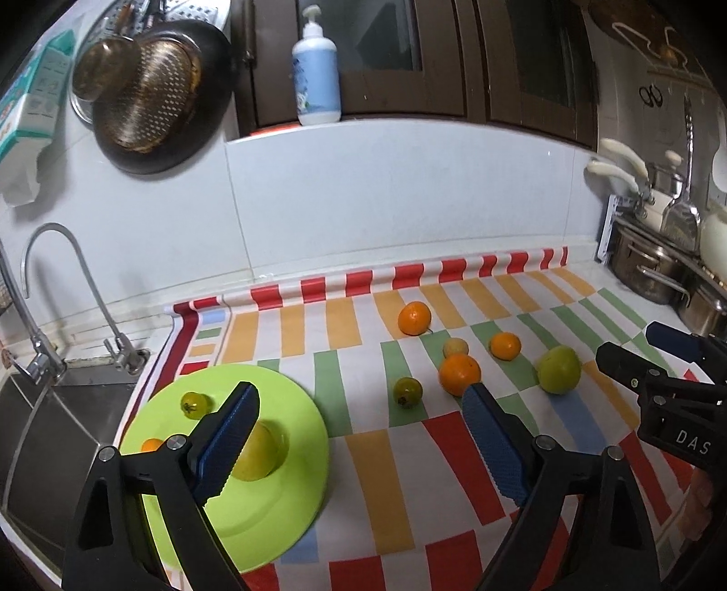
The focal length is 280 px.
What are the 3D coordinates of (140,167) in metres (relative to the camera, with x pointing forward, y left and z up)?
(0.250, 0.293, 0.188)

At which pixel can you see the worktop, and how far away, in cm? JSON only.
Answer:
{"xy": [455, 464], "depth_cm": 19.3}

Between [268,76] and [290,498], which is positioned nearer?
[290,498]

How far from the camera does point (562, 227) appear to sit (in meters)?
0.436

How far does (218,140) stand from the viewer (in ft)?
0.911

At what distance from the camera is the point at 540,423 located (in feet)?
0.682

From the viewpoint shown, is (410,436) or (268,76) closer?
(410,436)

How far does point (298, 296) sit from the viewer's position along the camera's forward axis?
15.88 inches

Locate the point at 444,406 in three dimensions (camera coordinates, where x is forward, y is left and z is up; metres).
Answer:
(0.243, -0.079, -0.092)

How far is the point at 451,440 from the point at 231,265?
362mm

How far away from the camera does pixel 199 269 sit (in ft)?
1.216

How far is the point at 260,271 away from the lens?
0.393m

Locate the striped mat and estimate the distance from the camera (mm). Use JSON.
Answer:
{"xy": [386, 482], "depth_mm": 187}

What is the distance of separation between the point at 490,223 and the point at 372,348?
290 mm

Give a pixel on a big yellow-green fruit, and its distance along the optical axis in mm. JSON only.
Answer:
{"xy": [261, 448], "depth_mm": 176}

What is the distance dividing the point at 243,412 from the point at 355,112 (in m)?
0.422

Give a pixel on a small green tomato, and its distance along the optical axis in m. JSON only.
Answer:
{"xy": [196, 405], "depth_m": 0.227}

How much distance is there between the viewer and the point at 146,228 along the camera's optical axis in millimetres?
314

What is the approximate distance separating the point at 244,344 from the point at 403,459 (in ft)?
0.795

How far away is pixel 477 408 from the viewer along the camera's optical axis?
3.63 inches

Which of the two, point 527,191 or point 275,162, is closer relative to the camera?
point 275,162
